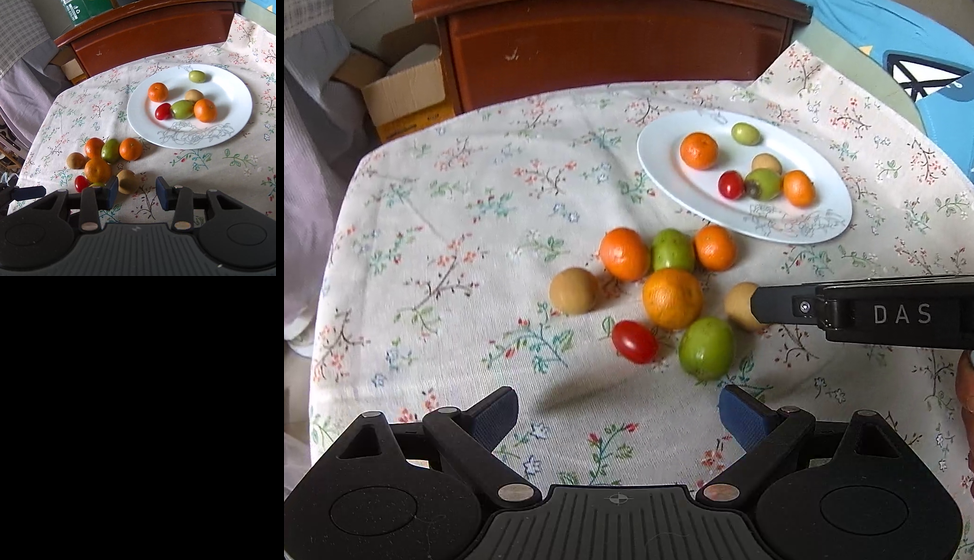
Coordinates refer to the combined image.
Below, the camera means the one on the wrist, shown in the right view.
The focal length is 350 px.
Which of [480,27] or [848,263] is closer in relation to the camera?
[848,263]

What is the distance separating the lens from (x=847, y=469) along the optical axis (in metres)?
0.055

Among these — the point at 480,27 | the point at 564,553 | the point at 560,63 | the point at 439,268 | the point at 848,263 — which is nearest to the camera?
the point at 564,553

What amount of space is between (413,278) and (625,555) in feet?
0.737

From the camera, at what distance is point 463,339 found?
0.596ft

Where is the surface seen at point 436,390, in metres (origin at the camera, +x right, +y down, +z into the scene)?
(-0.103, 0.057, 0.160)

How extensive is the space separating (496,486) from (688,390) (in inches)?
5.01

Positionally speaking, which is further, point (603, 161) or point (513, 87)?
point (513, 87)

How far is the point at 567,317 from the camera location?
0.194 meters

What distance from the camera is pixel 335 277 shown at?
7.85 inches

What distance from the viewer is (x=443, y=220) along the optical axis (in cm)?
24.2

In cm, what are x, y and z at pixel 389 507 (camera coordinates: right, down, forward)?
(-4.6, 4.2, 4.4)

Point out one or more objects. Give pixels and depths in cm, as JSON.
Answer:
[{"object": "cardboard box", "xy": [403, 94], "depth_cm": 36.7}, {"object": "floral tablecloth", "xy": [454, 244], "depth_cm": 22.7}, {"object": "brown wooden cabinet", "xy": [609, 43], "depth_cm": 33.4}, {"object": "red tomato", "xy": [634, 341], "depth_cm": 17.4}]

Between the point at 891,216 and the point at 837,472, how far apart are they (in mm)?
350

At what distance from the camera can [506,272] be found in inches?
8.48

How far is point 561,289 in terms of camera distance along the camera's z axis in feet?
0.605

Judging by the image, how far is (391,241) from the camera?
0.746 ft

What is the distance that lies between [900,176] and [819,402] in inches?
12.35
